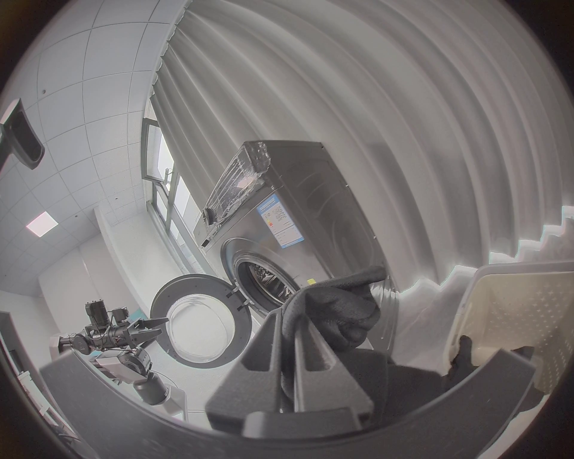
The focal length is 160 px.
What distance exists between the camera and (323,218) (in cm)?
36.4

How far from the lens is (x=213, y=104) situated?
783mm

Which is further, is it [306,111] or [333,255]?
[306,111]

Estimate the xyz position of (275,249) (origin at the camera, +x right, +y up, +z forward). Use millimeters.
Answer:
(-27, -50, 370)

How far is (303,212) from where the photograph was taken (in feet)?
1.053

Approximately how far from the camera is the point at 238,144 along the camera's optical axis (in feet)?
2.739

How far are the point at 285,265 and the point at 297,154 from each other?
30.2 cm

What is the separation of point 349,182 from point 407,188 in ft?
0.743

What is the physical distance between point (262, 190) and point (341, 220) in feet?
0.812

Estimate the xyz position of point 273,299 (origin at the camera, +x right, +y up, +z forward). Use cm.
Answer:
(-6.0, -31.7, 65.9)

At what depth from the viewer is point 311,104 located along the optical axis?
539mm

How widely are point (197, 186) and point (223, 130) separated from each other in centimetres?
57.5

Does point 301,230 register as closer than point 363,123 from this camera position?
Yes

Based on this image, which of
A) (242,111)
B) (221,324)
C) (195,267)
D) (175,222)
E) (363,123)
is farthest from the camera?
(195,267)

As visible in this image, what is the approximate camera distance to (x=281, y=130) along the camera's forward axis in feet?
2.234

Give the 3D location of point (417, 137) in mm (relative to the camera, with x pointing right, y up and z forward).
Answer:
(493, 348, 424)

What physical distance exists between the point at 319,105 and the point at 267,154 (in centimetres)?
47.4

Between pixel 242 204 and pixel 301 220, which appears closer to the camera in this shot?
pixel 301 220

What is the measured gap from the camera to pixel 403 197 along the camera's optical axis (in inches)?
20.42

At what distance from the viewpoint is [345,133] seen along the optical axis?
55.3cm

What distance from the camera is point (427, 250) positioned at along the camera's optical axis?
520mm

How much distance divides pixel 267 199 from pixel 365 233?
39.9 centimetres

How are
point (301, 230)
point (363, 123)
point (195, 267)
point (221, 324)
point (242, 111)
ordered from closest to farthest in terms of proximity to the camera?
point (301, 230) < point (363, 123) < point (221, 324) < point (242, 111) < point (195, 267)
